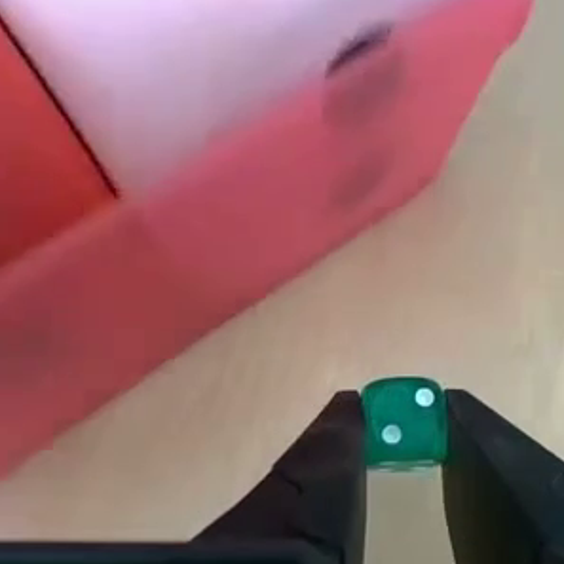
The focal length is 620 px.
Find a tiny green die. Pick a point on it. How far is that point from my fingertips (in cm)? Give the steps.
Where the fingertips would meet: pixel (389, 418), depth ≈ 11.0 cm
Tiny green die: pixel (399, 399), depth ≈ 9.8 cm
Forward = object depth − fingertip depth = 9.8 − 11.0 = -1.2 cm
Right of the fingertips ≈ 0.1 cm
Down from the fingertips ≈ -0.5 cm
Total distance = √(forward² + right² + down²) = √((-1.2)² + 0.1² + (-0.5)²) = 1.3 cm
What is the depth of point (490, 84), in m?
0.199
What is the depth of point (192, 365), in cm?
15.9
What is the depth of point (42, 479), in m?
0.147
